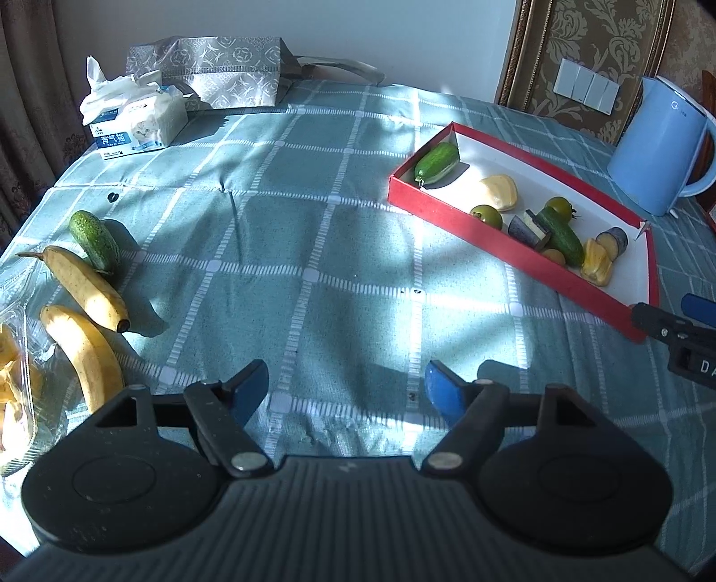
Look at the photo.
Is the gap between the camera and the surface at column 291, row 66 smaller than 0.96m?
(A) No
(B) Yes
(B) Yes

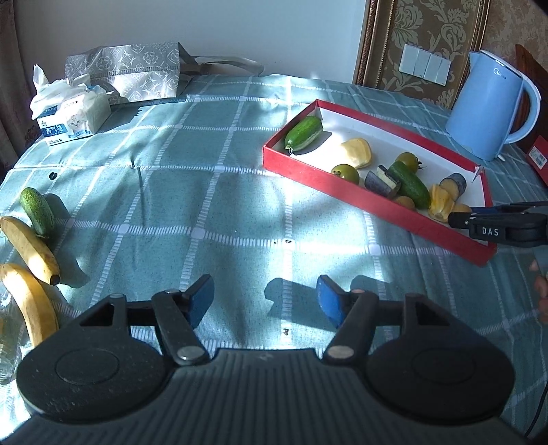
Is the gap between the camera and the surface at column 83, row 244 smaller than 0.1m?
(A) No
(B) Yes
(A) No

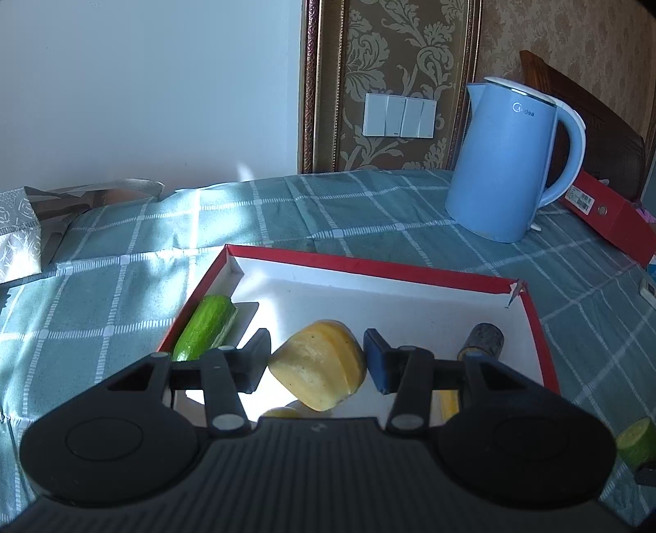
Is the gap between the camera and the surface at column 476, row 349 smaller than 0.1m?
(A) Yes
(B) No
(B) No

